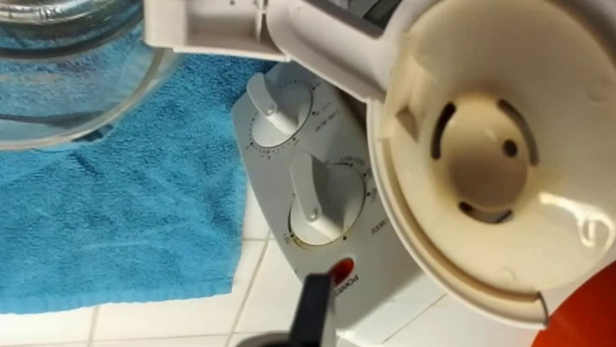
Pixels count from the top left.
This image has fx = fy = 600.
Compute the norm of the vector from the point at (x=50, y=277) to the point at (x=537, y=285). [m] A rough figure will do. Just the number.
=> 0.36
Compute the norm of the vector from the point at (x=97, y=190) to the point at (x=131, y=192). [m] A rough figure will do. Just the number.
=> 0.02
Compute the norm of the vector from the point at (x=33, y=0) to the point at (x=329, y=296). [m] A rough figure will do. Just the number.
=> 0.25
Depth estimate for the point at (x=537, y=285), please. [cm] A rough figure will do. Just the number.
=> 16
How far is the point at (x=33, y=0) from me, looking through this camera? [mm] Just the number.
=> 317
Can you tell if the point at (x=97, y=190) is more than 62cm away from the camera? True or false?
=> false
